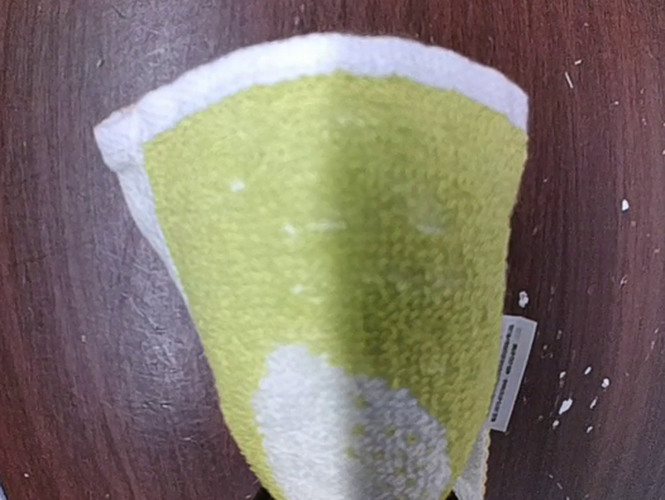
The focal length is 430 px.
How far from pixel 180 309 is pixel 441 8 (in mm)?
96

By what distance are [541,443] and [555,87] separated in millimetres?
103

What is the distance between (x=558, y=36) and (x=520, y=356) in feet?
0.285

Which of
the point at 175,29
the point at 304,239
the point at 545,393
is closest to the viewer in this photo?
the point at 304,239

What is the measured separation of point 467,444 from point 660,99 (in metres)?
0.115

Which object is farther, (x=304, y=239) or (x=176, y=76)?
(x=176, y=76)

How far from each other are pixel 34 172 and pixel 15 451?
0.289 feet

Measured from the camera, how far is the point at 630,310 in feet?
0.349

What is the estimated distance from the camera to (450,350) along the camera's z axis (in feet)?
0.180

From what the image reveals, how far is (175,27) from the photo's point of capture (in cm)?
8.7

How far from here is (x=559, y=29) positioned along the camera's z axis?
93 mm

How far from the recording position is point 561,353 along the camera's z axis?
4.19 inches

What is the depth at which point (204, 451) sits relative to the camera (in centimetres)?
10.4

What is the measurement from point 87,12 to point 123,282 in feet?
0.227

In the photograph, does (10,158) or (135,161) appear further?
(10,158)

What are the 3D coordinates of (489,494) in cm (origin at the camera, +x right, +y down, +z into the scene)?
(4.8, 7.6, 11.2)

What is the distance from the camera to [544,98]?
0.095m

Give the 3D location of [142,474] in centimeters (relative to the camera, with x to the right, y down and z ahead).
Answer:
(-5.5, 6.5, 10.4)

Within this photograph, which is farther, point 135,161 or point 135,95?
point 135,95

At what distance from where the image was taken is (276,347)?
0.053 meters

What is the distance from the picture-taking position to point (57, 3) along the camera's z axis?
0.083 metres

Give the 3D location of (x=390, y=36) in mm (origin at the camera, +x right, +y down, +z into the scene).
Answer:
(13, -50, 91)

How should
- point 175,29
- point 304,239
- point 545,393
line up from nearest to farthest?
1. point 304,239
2. point 175,29
3. point 545,393
